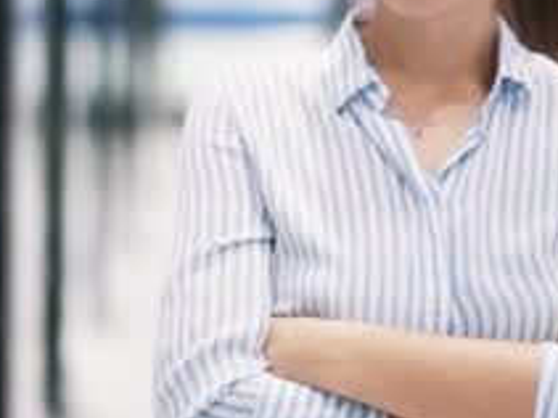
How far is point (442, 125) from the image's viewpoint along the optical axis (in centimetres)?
205

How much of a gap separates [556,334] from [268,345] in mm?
220

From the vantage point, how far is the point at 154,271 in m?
11.0

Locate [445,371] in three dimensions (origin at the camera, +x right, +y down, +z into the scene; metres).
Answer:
(0.12, 0.12, 1.93)

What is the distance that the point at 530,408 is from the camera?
1.92 m

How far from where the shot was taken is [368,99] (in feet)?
6.64

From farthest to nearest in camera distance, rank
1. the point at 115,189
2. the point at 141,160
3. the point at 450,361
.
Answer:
the point at 141,160, the point at 115,189, the point at 450,361

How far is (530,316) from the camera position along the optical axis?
1998 mm

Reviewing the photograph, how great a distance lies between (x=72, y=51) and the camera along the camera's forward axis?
32.5 feet

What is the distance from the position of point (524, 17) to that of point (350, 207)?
0.31 metres

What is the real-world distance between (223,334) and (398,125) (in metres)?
0.21

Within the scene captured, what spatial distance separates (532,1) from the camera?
2.20m

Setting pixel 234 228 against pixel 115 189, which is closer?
pixel 234 228

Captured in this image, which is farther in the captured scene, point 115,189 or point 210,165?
point 115,189

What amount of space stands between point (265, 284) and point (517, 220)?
196 mm

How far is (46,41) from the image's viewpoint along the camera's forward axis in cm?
795

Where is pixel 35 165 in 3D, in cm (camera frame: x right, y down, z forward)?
(-79, -14, 863)

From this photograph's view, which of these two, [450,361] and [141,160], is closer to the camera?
[450,361]

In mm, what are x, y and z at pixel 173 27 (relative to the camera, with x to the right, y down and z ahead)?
(-636, -1088, 15866)

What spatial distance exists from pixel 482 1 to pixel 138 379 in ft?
23.1

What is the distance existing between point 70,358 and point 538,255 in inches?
292

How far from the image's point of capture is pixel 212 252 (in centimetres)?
200

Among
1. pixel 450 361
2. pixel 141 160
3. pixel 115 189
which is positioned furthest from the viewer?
pixel 141 160
